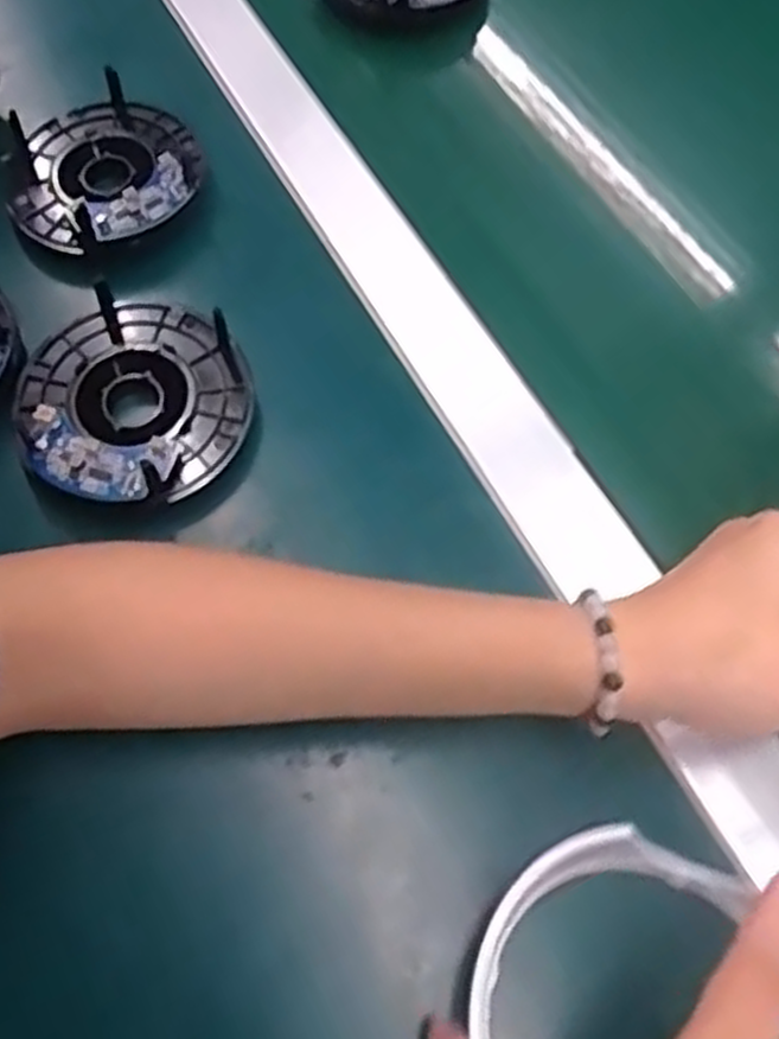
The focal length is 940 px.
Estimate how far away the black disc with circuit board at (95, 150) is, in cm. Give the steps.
Endpoints: (9, 162), (203, 161)
Physical size ≈ 10.0 cm
Size in the image = sqrt((203 - 9)^2 + (162 - 161)^2) = 194 px
Distance from the camera = focal length * physical size / size in the image = 940 * 10.0 / 194 = 48.5 cm
